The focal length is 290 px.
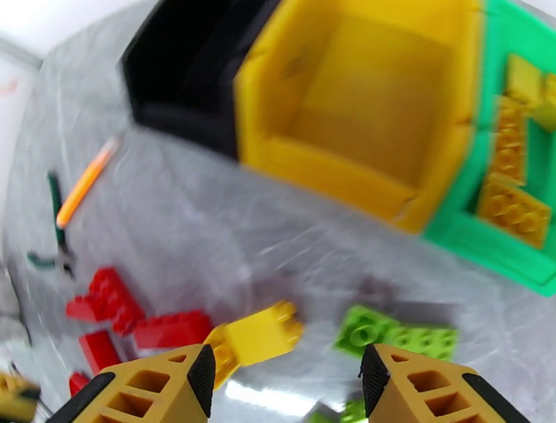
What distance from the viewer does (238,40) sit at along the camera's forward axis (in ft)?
0.78

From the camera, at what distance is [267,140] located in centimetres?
17.1

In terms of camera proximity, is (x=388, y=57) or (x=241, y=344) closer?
(x=241, y=344)

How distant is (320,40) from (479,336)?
25.4 centimetres

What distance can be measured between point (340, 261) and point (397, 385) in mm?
138

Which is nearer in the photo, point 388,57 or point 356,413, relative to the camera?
point 356,413

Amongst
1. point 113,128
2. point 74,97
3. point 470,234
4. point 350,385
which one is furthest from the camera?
point 74,97

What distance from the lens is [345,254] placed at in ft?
0.66

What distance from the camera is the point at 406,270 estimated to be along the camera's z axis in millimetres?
189

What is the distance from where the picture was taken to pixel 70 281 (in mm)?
272

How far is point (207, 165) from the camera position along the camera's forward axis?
0.23 metres

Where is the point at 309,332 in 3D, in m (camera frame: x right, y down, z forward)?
(0.017, 0.087, 0.201)

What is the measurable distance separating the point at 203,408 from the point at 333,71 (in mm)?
230

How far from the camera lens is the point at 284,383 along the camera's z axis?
0.660ft

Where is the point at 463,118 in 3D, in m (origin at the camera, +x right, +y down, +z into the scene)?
(0.085, -0.045, 0.114)

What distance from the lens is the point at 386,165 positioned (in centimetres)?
19.6

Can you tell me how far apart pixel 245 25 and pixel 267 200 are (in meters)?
0.17

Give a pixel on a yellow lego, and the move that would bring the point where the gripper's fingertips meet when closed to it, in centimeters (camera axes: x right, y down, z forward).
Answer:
(260, 337), offset (-1.9, 3.2, 8.8)
